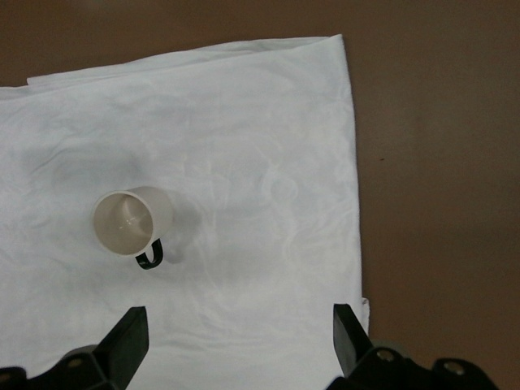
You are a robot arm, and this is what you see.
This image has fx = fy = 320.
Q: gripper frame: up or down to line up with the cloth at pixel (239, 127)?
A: up
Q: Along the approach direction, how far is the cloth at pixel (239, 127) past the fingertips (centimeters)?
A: 34.5 cm
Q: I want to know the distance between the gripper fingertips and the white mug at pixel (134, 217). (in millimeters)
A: 389 mm
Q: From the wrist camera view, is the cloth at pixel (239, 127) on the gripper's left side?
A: yes
